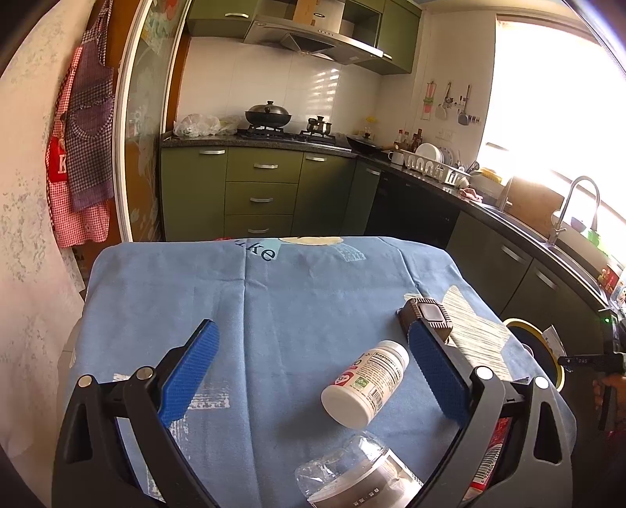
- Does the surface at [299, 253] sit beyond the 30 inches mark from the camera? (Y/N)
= N.
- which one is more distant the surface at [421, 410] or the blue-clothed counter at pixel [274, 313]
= blue-clothed counter at pixel [274, 313]
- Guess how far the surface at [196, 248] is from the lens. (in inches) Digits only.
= 12.4
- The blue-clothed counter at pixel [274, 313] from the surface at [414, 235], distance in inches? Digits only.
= 42.6
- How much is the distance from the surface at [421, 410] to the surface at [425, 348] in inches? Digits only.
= 6.2
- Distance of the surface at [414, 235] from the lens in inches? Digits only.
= 46.0
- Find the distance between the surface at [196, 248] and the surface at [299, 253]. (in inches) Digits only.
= 5.9
